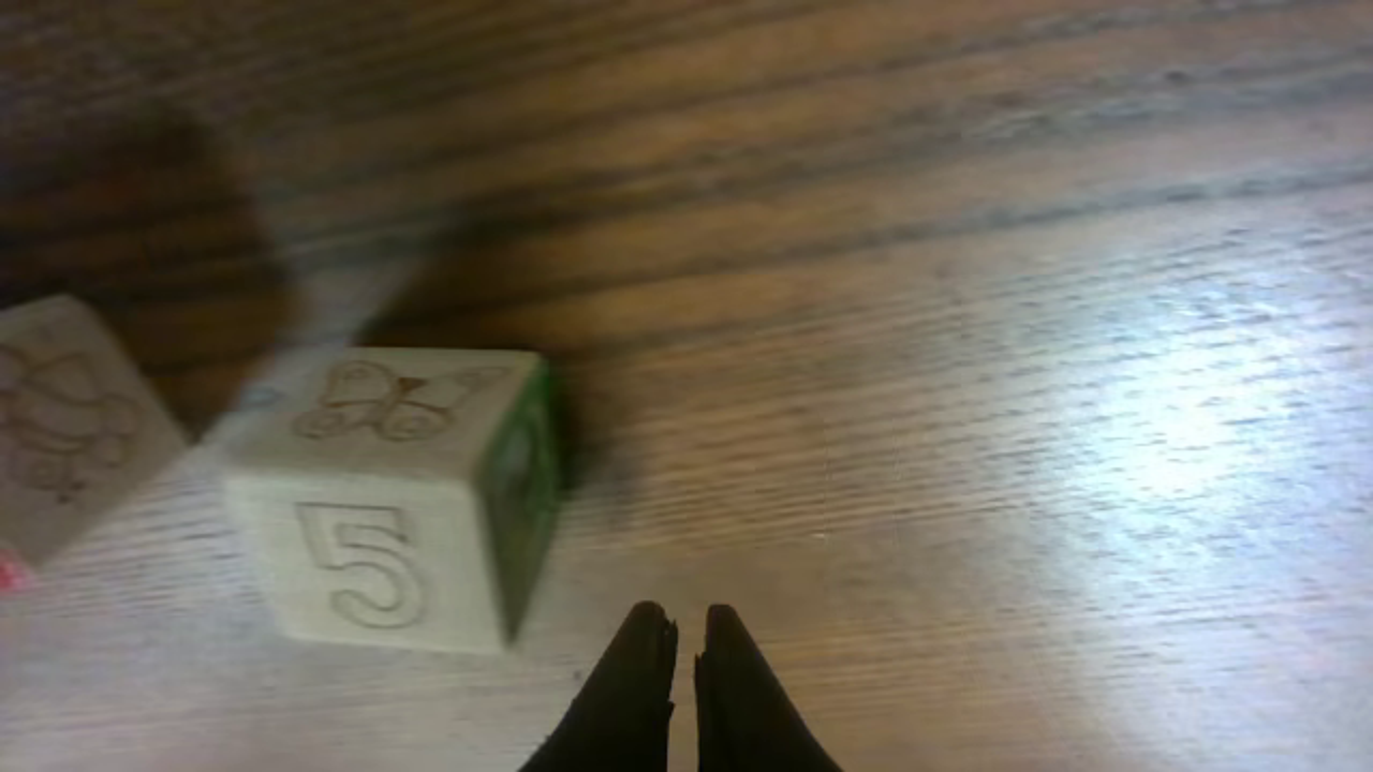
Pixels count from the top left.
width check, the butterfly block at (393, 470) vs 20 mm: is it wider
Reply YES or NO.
YES
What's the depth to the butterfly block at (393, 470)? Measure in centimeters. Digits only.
7.6
